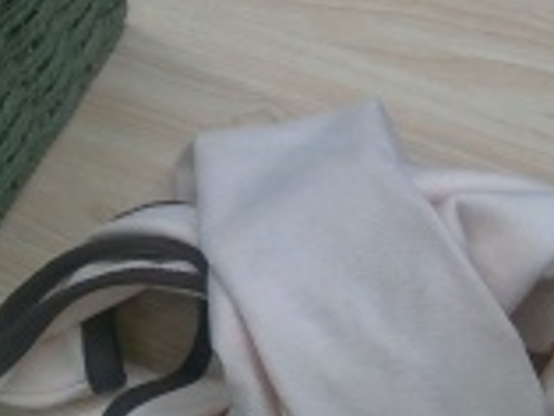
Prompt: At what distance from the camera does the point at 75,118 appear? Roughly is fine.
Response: 27 cm

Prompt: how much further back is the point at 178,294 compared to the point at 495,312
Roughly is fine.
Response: 8 cm

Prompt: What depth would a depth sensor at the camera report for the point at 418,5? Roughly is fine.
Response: 32 cm

